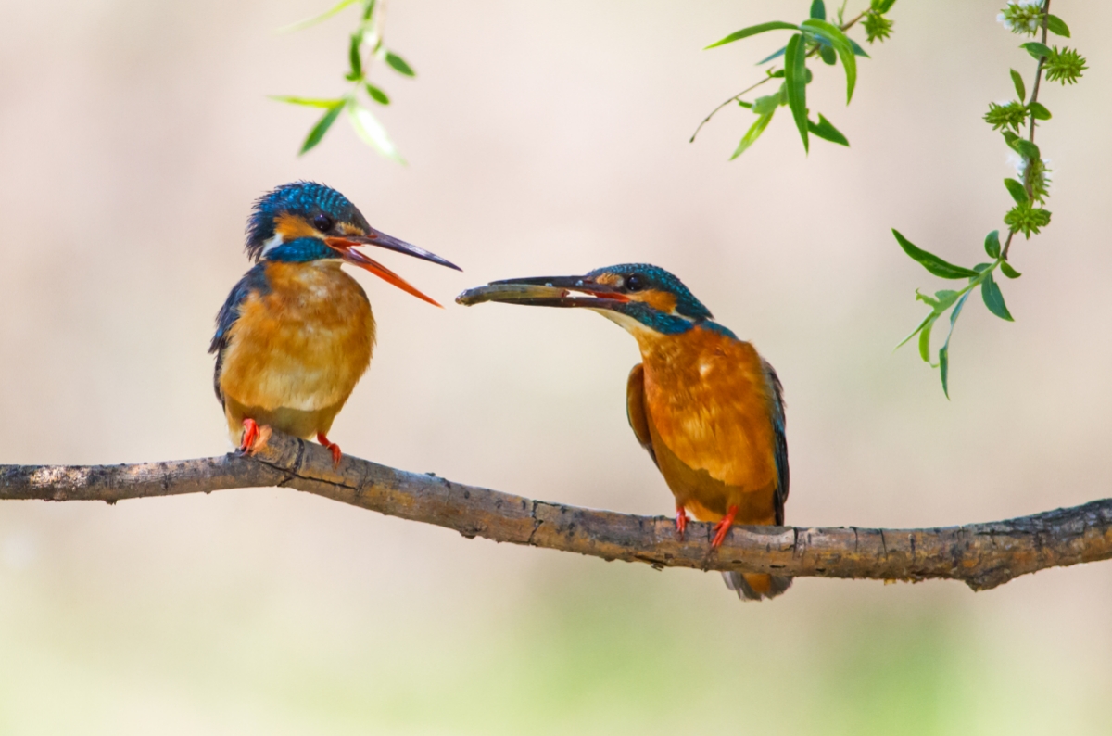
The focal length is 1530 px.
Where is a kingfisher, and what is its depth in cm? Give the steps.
Pixel: (686, 400)
Endpoints: (593, 273), (789, 584)
Span in the image = sqrt((789 - 593)^2 + (584 - 273)^2) = 368 px
Physical span: about 12.5 cm
Distance = focal length * physical span / span in the image = 1530 * 12.5 / 368 = 52.0 cm
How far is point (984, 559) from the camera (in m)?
0.47
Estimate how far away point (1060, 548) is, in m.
0.46
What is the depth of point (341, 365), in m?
0.48
